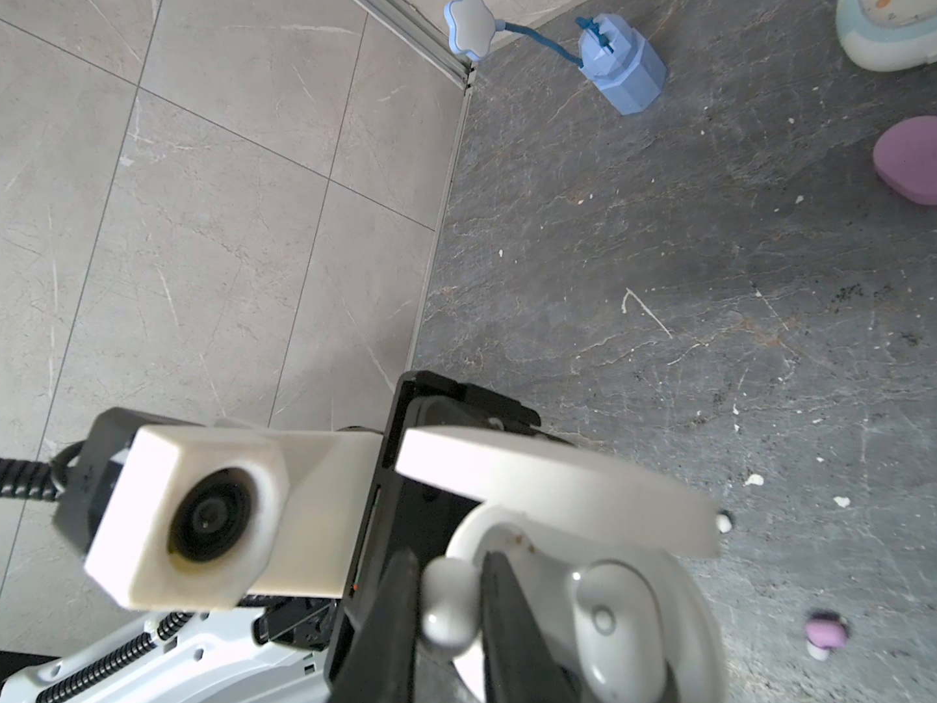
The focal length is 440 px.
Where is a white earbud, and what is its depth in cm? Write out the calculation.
Position in the image: (449, 596)
Edges: (421, 607), (478, 608)
Size in the image = sqrt((478 - 421)^2 + (608 - 607)^2) = 57 px
Actual size ≈ 1.0 cm
Depth = focal length * actual size / size in the image = 440 * 1.0 / 57 = 7.7 cm
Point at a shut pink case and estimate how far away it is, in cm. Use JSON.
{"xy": [930, 160], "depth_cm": 28.8}
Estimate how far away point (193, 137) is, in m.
0.570
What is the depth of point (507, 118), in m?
0.666
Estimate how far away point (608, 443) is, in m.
0.440
